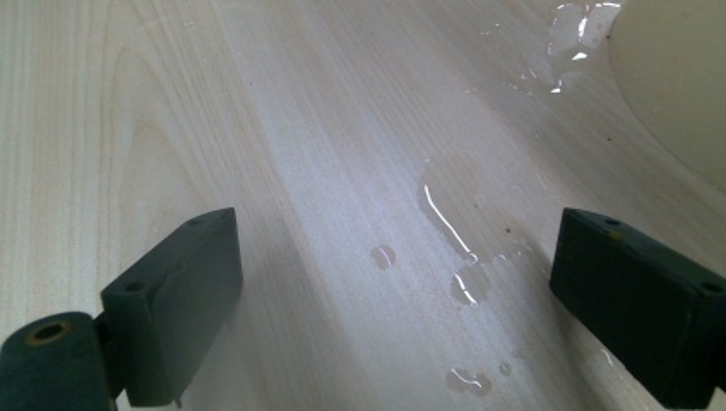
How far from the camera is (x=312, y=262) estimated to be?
0.104m

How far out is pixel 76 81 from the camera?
0.140 m

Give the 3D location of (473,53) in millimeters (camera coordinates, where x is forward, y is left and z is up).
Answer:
(144, -43, 59)

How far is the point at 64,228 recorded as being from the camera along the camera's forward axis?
11.0cm

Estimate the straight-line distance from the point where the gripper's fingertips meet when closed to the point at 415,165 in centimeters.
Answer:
2.2

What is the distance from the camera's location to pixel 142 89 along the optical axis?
137 mm

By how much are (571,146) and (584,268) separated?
5.9cm

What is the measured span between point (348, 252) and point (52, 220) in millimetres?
91

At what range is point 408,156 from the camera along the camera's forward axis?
0.121 m

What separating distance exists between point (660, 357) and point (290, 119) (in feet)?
0.379

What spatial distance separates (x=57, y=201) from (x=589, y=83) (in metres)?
0.185

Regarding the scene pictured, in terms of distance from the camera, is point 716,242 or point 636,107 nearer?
point 716,242

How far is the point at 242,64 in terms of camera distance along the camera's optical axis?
143mm

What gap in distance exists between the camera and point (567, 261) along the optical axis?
3.30 inches

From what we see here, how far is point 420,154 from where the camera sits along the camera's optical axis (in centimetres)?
12.2

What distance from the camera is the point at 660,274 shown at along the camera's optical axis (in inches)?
2.48

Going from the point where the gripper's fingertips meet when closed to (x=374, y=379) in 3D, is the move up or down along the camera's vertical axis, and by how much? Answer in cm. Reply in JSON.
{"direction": "down", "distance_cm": 3.6}

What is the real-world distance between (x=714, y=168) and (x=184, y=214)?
161 mm

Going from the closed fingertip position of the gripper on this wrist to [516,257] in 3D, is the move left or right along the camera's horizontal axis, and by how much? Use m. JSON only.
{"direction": "right", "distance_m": 0.034}

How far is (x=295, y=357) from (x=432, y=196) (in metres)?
0.060

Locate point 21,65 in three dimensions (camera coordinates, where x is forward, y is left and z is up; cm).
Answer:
(14.4, 13.3, 5.4)

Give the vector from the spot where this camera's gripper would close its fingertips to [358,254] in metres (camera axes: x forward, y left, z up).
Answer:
(-0.007, 0.010, -0.007)

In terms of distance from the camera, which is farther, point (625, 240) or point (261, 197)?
point (261, 197)

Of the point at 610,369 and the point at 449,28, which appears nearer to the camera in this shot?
the point at 610,369

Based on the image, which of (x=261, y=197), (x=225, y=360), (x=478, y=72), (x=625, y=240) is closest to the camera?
(x=625, y=240)

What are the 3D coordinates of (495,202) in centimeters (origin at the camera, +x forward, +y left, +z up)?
(11.3, -4.0, 0.1)

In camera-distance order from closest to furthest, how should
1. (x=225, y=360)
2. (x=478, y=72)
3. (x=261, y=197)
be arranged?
(x=225, y=360), (x=261, y=197), (x=478, y=72)
